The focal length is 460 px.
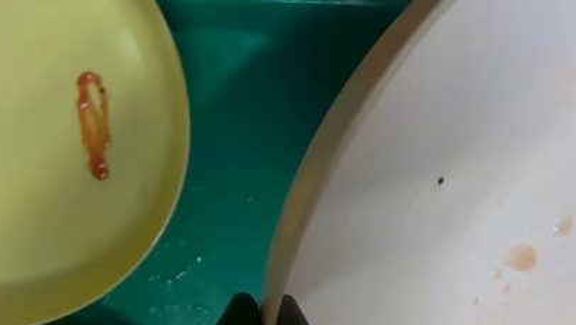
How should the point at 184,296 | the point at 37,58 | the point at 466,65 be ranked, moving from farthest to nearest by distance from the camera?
1. the point at 184,296
2. the point at 37,58
3. the point at 466,65

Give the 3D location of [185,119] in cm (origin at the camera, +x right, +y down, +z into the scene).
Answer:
(-4.1, -1.7, 18.2)

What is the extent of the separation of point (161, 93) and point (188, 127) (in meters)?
0.018

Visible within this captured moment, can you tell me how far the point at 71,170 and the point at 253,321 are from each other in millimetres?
144

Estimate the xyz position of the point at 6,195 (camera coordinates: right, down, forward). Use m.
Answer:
(-0.122, 0.014, 0.191)

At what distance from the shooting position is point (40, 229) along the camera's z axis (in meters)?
0.198

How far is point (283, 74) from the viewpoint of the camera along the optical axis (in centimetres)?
20.3

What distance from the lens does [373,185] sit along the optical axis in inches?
4.03

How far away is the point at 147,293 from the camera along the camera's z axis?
217mm

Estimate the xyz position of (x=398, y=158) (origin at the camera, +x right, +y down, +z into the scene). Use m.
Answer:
(0.024, -0.001, 0.103)

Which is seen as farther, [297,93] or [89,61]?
[297,93]

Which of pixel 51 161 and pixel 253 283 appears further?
pixel 253 283

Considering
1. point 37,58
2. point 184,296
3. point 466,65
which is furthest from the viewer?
point 184,296

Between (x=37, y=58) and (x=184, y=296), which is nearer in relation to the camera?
(x=37, y=58)

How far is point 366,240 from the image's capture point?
0.108m

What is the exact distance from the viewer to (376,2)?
0.659 feet

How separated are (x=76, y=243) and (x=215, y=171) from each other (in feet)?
0.231

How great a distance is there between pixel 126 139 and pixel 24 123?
42 mm

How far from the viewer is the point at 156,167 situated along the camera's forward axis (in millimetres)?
193

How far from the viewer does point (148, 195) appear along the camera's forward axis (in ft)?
0.642

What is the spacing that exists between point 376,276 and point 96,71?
137 mm

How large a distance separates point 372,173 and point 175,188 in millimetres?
109

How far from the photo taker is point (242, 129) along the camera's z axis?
0.206m
